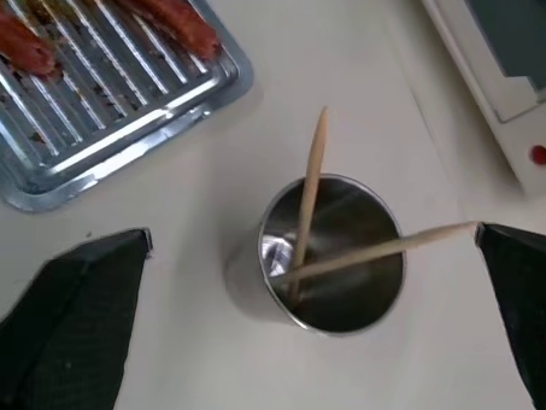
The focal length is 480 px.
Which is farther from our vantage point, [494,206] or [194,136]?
[494,206]

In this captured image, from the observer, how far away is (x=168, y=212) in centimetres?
26.6

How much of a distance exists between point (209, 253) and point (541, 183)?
237 millimetres

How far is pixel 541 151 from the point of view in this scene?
316 millimetres

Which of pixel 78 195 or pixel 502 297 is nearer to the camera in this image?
pixel 502 297

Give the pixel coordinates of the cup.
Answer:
(353, 296)

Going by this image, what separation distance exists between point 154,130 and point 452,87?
225 mm

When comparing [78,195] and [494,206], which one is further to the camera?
[494,206]

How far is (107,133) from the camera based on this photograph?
25.6 cm

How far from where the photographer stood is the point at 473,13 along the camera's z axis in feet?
1.024

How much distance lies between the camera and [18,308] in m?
0.066

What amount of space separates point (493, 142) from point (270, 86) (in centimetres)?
18.2

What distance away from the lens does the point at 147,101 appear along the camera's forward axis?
267 mm

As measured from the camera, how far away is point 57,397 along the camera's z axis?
0.209 ft

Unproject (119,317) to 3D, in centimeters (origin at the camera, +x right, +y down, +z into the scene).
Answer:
(-2.7, 2.0, 8.6)

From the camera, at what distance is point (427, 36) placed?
0.355 metres

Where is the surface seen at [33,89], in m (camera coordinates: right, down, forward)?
(-0.122, -0.059, 0.245)

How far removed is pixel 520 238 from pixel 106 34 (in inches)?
9.85
